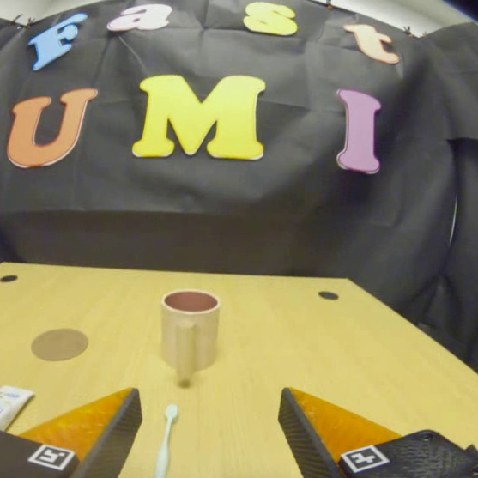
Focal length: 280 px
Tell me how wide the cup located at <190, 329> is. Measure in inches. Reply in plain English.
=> The true width of the cup located at <190, 329> is 2.7 inches.
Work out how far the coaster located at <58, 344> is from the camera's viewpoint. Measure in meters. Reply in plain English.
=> Measured from the camera, the coaster located at <58, 344> is 0.363 meters away.
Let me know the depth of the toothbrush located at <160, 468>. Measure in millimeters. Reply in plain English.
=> The depth of the toothbrush located at <160, 468> is 183 millimeters.
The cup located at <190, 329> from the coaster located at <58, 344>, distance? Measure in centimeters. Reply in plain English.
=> The distance of the cup located at <190, 329> from the coaster located at <58, 344> is about 22.8 centimeters.
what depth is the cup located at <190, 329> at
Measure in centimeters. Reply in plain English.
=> From the viewpoint of this photo, the cup located at <190, 329> is 29.4 centimeters away.
